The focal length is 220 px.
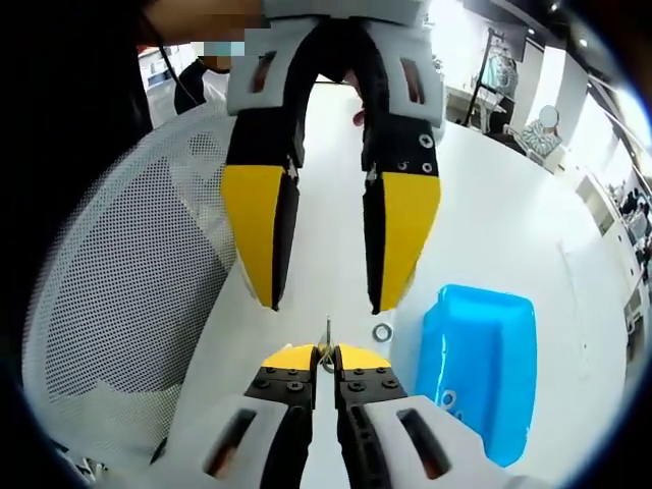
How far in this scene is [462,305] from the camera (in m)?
0.16

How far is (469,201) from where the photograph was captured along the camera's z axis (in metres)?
0.30

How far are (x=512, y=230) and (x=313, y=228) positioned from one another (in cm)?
33.2

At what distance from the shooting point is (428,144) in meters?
0.06

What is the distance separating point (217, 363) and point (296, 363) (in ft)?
0.42

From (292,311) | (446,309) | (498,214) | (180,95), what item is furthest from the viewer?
(180,95)

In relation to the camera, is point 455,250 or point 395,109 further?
point 455,250

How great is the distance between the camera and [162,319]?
6.69 inches

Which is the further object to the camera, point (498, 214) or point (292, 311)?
point (498, 214)

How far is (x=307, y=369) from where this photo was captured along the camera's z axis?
0.265 ft

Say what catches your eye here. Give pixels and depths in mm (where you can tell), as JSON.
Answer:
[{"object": "blue container", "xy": [489, 337], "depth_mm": 170}, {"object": "white table", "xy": [489, 195], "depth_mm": 314}, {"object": "tweezers", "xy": [328, 341]}]

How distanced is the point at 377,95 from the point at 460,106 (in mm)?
2827

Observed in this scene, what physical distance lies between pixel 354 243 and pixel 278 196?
0.19 meters

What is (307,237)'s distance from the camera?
0.813 ft

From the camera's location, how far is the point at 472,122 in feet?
5.37

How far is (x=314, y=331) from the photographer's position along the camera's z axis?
186mm

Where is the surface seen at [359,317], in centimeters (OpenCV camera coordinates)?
(3.0, 6.4, 19.4)

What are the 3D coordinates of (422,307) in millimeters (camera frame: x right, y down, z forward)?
(96, 59, 198)
